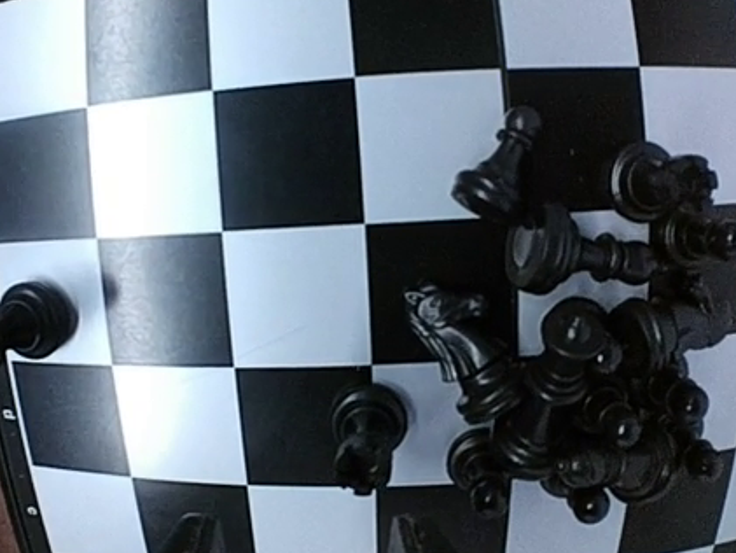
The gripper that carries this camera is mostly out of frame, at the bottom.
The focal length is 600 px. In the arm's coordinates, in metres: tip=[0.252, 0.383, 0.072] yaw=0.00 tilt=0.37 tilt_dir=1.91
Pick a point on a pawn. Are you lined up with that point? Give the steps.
Pawn: at (490, 189)
Where the gripper would land: (327, 449)
Gap right in the image ≈ 0.033 m
Gap up in the image ≈ 0.060 m
Image right, in the arm's axes = (cos(yaw), sin(yaw)) = (cos(0.00), sin(0.00)) = (1.000, 0.000)
Image up, in the arm's axes = (-sin(yaw), cos(yaw)) = (0.000, 1.000)
Move = gap right × image right + gap up × image up = 0.033 × (1.000, 0.000) + 0.060 × (0.000, 1.000) = (0.033, 0.060) m
Goal = tip + move = (0.252, 0.383) + (0.033, 0.060) = (0.285, 0.443) m
Distance to move = √(0.033² + 0.060²) = 0.068 m
Lined up (within 0.02 m)? 0.068 ≥ 0.02, so no
